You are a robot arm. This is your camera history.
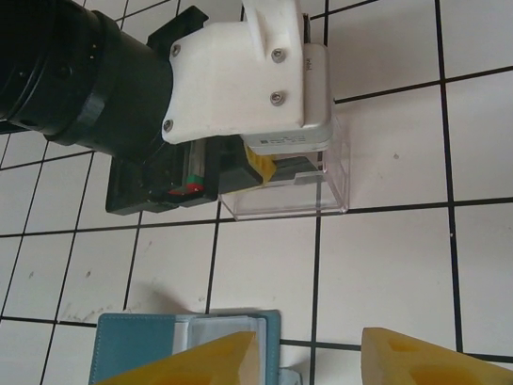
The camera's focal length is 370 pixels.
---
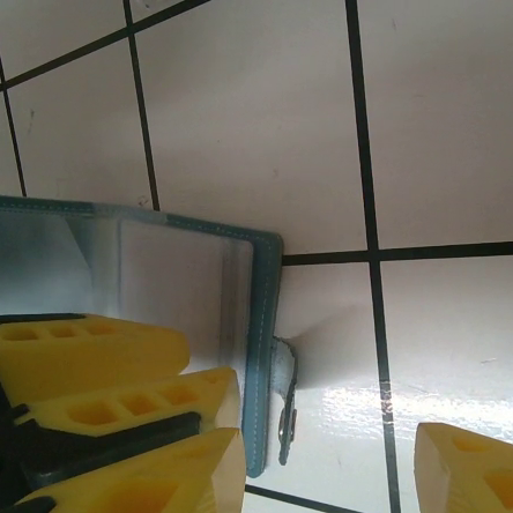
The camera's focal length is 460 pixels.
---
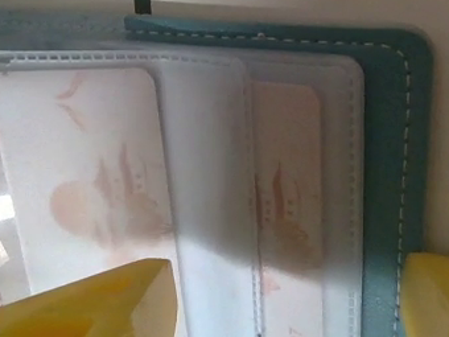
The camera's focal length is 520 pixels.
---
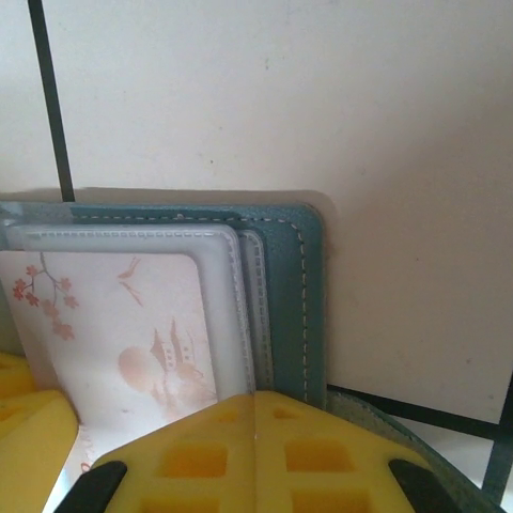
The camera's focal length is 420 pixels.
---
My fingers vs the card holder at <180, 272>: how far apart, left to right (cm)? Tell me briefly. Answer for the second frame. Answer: Best guess: 6.0 cm to the left.
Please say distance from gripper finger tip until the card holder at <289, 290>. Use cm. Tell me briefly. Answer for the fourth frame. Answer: About 3.1 cm straight-line.
